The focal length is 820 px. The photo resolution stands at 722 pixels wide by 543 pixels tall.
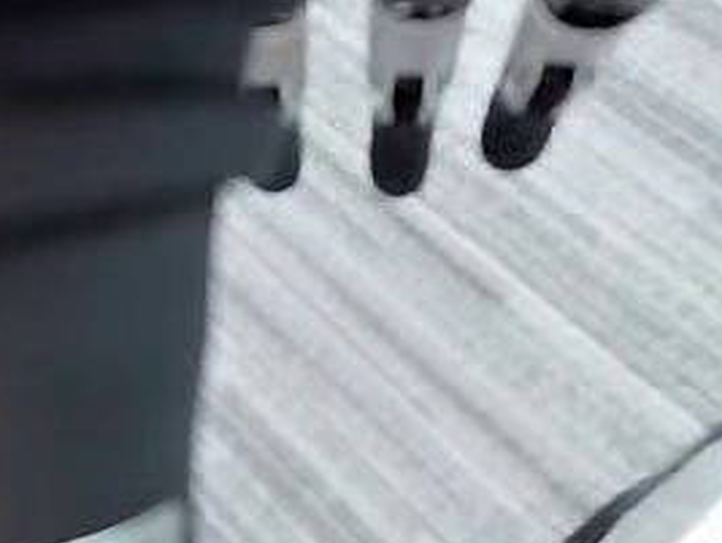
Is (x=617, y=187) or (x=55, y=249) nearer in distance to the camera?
(x=55, y=249)

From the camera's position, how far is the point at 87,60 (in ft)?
0.16

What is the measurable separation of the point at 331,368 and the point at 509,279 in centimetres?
14.5

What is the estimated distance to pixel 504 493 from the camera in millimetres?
556

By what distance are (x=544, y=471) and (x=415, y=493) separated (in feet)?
0.29

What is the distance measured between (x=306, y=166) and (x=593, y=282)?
23.8 cm

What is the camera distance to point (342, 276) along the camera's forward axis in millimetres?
632

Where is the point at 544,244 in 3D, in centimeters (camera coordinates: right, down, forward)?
(12.8, -1.7, 59.7)

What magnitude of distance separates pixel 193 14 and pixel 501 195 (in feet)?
1.89

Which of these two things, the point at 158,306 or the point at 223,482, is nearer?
the point at 158,306

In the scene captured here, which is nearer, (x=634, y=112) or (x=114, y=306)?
(x=114, y=306)

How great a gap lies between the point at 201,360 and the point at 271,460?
568 millimetres

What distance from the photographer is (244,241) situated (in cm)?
66.6

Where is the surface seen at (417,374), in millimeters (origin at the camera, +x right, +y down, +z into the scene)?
(41, 76, 595)

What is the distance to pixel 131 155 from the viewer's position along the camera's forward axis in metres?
0.05

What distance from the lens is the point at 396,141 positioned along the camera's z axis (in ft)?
0.76

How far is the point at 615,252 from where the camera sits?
583mm

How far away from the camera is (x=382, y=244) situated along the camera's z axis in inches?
24.81

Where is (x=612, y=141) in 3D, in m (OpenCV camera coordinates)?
(0.173, -0.088, 0.605)

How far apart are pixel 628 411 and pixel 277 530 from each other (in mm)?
262

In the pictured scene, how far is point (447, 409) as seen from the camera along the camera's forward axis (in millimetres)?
582
